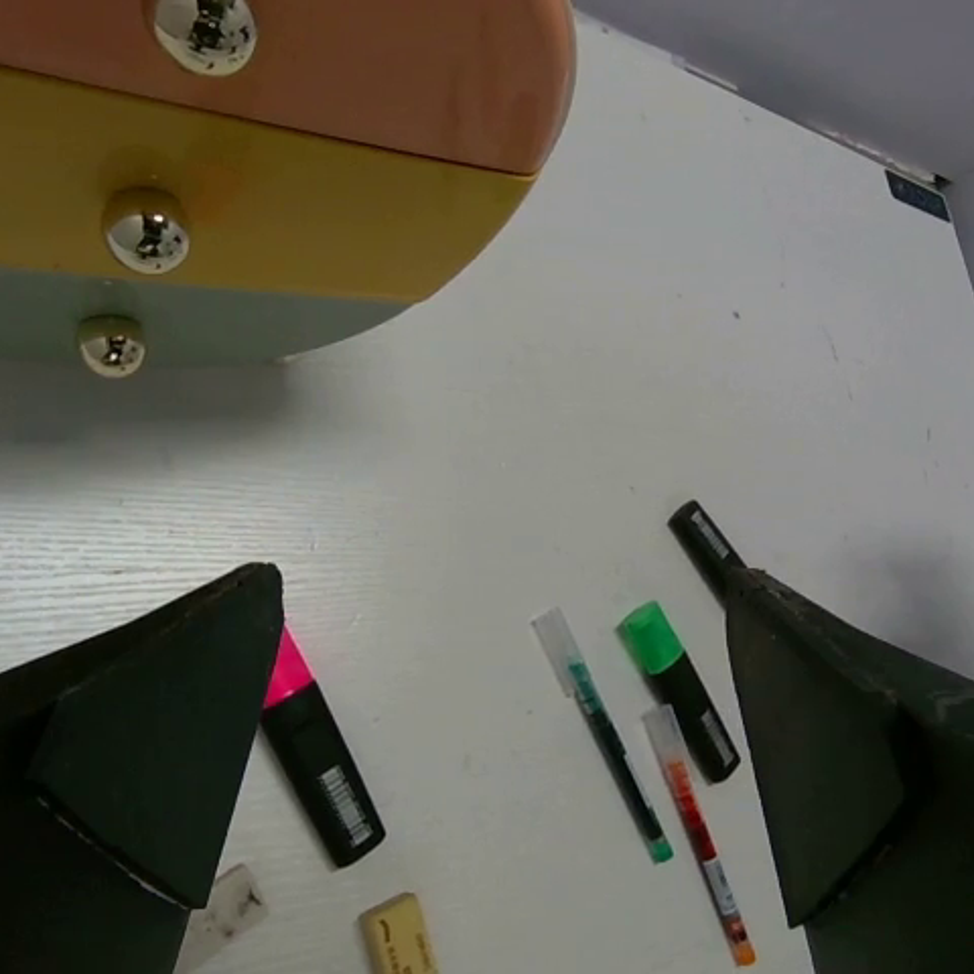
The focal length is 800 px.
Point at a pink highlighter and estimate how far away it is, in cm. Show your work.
Position in the image: (303, 731)
Edges: (280, 764), (340, 734)
Apparent size = sqrt((340 - 280)^2 + (764 - 734)^2) = 67 px
Real size: about 2.6 cm
Distance from the camera = focal length * real size / apparent size = 800 * 2.6 / 67 = 31.0 cm
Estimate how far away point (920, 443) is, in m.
0.673
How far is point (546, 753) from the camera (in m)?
0.393
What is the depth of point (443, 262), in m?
0.281
